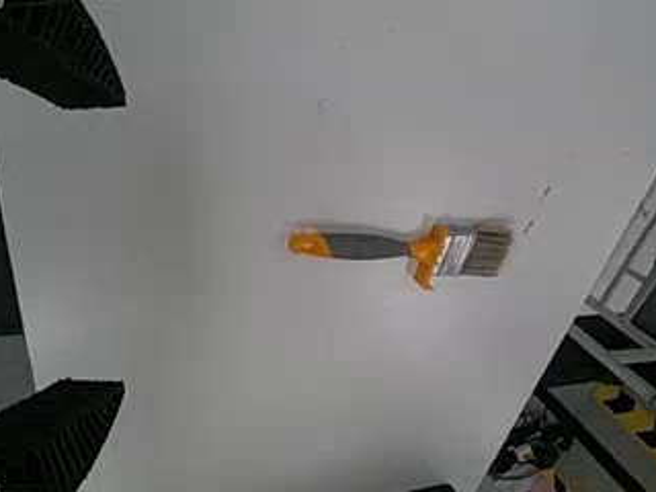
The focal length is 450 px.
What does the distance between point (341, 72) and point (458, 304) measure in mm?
283

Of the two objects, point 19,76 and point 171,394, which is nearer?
point 19,76

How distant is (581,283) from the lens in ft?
1.77

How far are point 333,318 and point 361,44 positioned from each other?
9.66 inches

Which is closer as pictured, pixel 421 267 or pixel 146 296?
pixel 146 296

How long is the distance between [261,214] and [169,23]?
0.483ft

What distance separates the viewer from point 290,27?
0.29 metres

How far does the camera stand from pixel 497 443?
0.68 m

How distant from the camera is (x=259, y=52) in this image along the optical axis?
0.29m

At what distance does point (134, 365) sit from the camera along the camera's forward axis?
380 millimetres

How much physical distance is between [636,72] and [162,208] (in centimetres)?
41.8

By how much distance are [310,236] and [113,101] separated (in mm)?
217

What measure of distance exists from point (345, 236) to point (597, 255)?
32.6 centimetres

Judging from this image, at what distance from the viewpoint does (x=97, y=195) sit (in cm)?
29.7

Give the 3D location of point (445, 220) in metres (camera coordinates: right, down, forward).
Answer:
(0.107, -0.024, 0.419)

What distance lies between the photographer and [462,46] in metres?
0.34

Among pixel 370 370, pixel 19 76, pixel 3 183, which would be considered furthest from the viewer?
pixel 370 370

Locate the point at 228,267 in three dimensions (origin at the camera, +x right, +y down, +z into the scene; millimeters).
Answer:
(-83, 18, 363)

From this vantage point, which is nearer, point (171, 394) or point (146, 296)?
point (146, 296)

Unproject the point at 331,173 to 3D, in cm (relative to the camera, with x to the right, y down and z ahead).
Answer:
(0.2, -5.7, 35.2)

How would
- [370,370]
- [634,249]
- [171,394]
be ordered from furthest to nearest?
[634,249], [370,370], [171,394]

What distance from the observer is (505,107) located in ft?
1.24

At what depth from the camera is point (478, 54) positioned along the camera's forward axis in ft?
1.13
